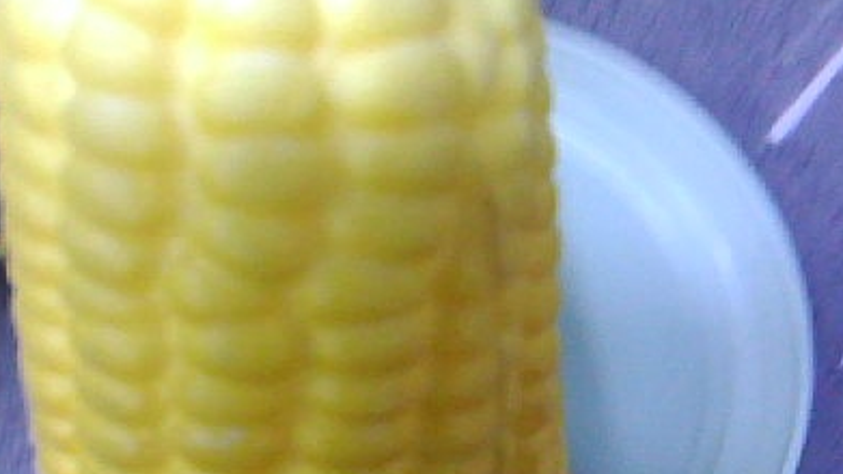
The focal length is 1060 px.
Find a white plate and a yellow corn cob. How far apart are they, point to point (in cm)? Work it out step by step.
White plate: at (686, 302), depth ≈ 30.9 cm
Yellow corn cob: at (274, 151), depth ≈ 6.6 cm
Gap across the image ≈ 10.6 cm
Depth gap = 30.9 - 6.6 = 24.3 cm
Distance = √(gap across the image² + depth gap²) = √(10.6² + 24.3²) = 26.5 cm
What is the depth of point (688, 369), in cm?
30.6
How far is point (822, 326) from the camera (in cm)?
31.8
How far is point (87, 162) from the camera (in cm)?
6.8
